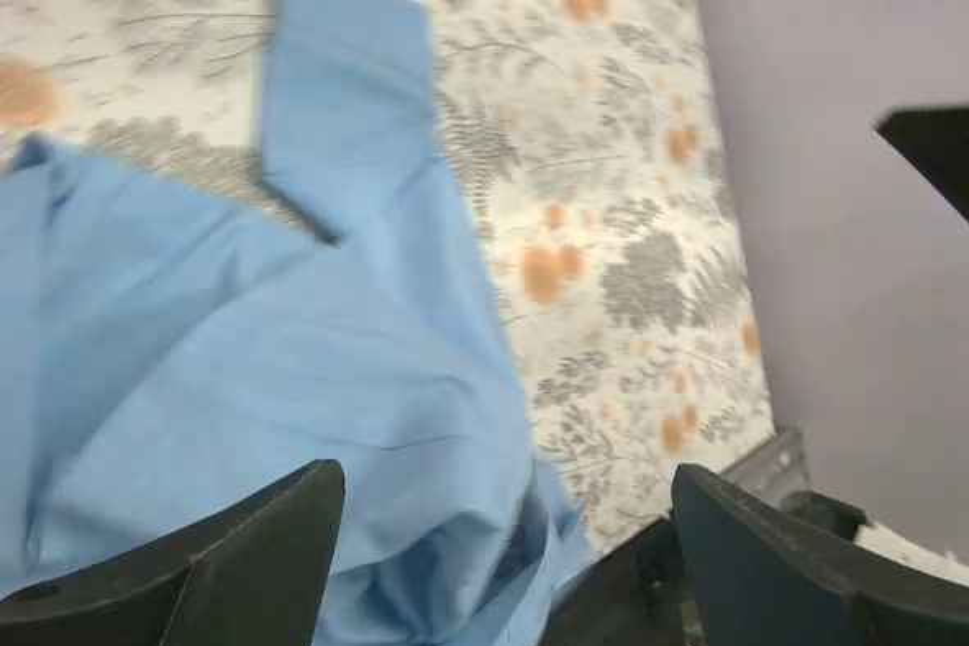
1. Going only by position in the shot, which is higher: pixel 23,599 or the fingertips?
The fingertips.
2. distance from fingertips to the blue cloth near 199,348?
Around 16.7cm.
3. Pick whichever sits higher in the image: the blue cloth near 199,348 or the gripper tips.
The blue cloth near 199,348.
